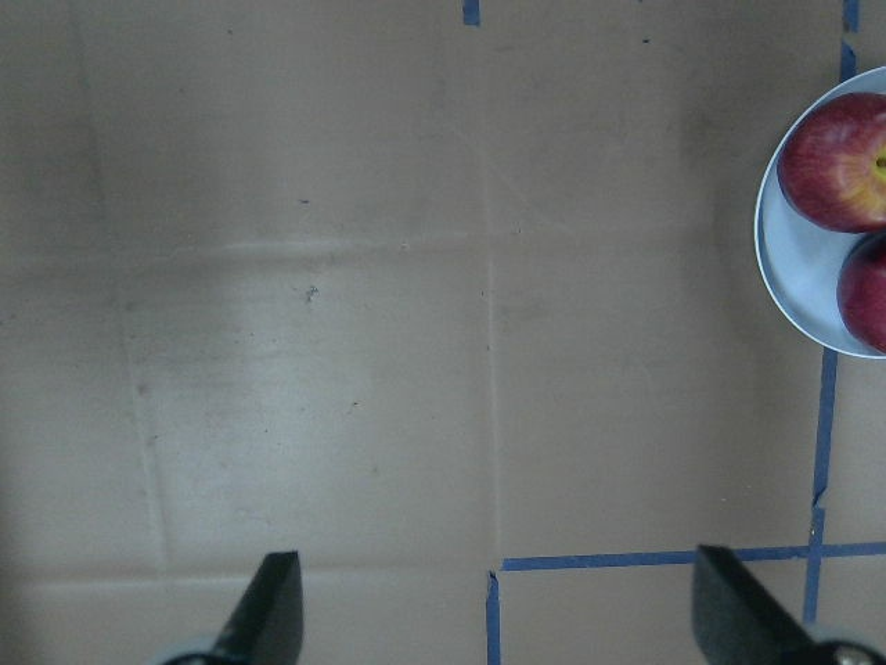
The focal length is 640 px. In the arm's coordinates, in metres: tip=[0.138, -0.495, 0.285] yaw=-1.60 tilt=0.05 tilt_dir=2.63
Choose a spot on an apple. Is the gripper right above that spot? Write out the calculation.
Apple: at (832, 162)
Going straight down, the gripper lands at: (474, 360)
Offset right in the picture ≈ 0.195 m
Offset up in the picture ≈ 0.120 m
Picture right, in the arm's axes = (cos(yaw), sin(yaw)) = (cos(-1.60), sin(-1.60)) = (-0.029, -1.000)
Picture up, in the arm's axes = (-sin(yaw), cos(yaw)) = (1.000, -0.029)
Move = offset right × picture right + offset up × picture up = 0.195 × (-0.029, -1.000) + 0.120 × (1.000, -0.029) = (0.114, -0.198) m
Target = tip + move = (0.138, -0.495) + (0.114, -0.198) = (0.252, -0.693) m
Distance to move = √(0.114² + (-0.198)²) = 0.228 m
Lined up (within 0.02 m)? 0.228 ≥ 0.02, so no
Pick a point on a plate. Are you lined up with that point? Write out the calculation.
Plate: at (800, 256)
Going straight down, the gripper lands at: (474, 360)
Offset right in the picture ≈ 0.214 m
Offset up in the picture ≈ 0.066 m
Picture right, in the arm's axes = (cos(yaw), sin(yaw)) = (cos(-1.60), sin(-1.60)) = (-0.029, -1.000)
Picture up, in the arm's axes = (-sin(yaw), cos(yaw)) = (1.000, -0.029)
Move = offset right × picture right + offset up × picture up = 0.214 × (-0.029, -1.000) + 0.066 × (1.000, -0.029) = (0.060, -0.216) m
Target = tip + move = (0.138, -0.495) + (0.060, -0.216) = (0.198, -0.711) m
Distance to move = √(0.060² + (-0.216)²) = 0.224 m
Lined up (within 0.02 m)? 0.224 ≥ 0.02, so no
